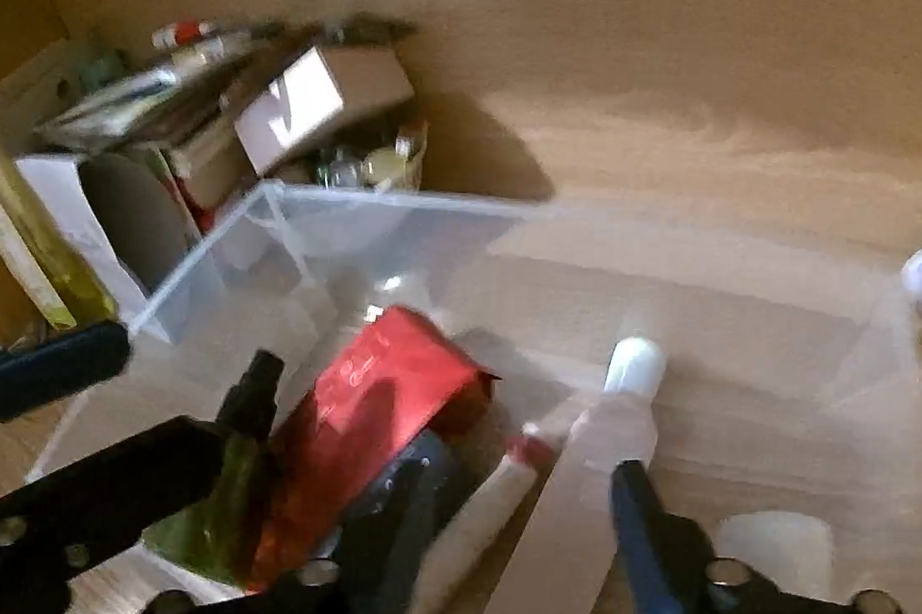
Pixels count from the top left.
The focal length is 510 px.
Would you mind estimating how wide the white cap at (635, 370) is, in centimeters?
roughly 2.1 centimeters
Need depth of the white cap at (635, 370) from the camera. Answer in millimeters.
roughly 186 millimeters
